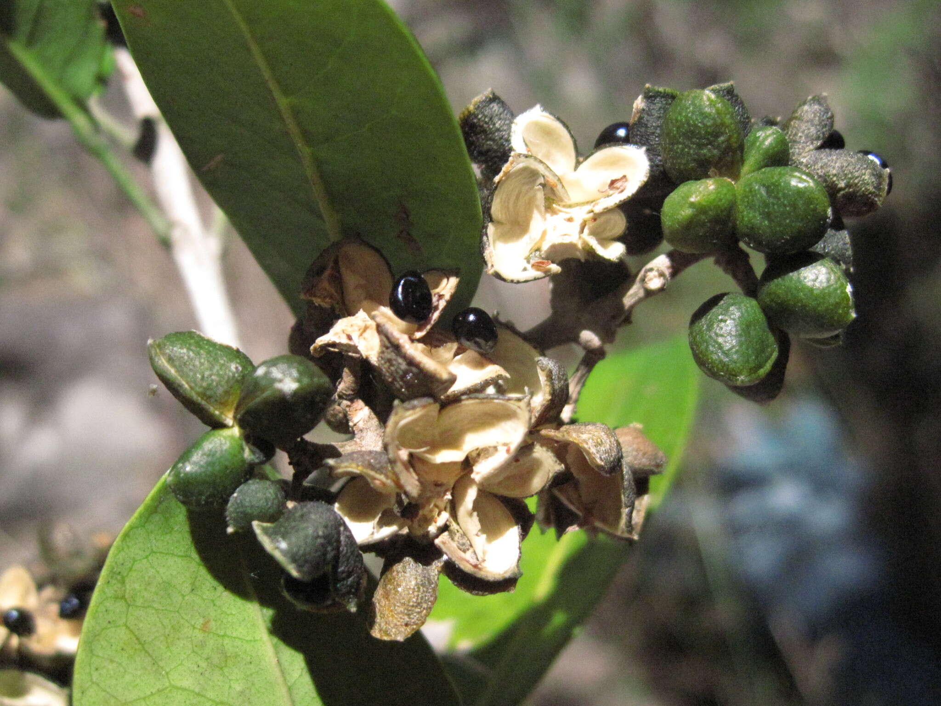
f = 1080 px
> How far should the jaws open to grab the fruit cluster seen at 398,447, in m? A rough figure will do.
0.04 m
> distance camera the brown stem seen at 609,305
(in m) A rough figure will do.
0.09 m
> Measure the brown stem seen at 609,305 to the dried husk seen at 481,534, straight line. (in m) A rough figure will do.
0.02 m
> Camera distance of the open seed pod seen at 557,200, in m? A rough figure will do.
0.09 m
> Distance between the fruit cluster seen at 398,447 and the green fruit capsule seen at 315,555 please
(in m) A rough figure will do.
0.01 m
